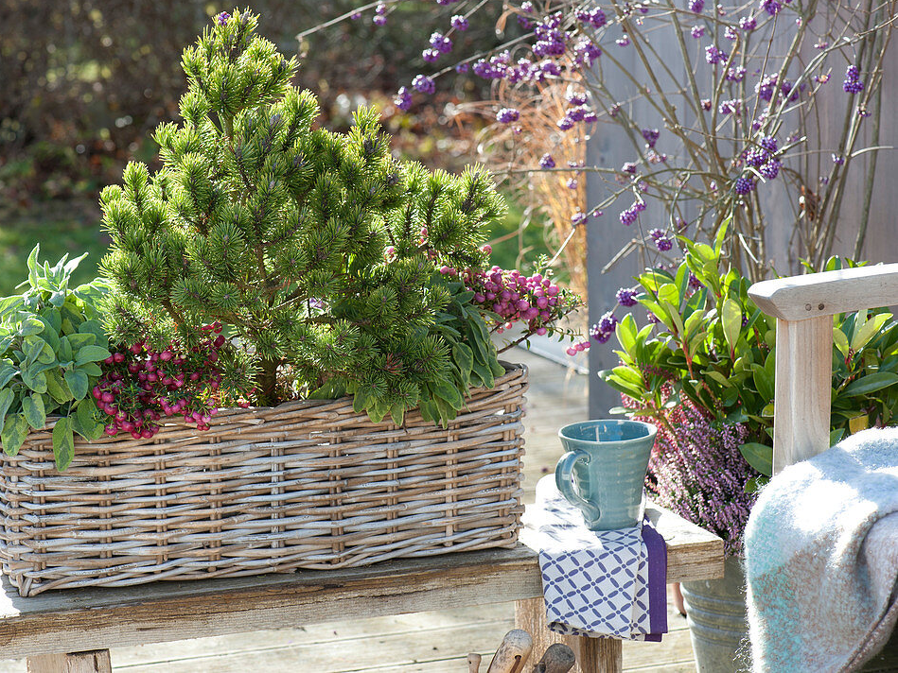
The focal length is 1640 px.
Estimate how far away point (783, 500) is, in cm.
141.8
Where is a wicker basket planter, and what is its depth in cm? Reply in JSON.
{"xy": [255, 495], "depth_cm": 145.0}
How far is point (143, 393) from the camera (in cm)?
139.7
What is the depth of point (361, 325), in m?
1.428
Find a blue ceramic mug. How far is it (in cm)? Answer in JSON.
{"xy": [606, 470], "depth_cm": 151.0}
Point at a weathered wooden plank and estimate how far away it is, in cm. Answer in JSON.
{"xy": [233, 603], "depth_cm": 144.2}
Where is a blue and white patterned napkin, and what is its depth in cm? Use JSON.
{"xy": [597, 572], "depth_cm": 149.6}
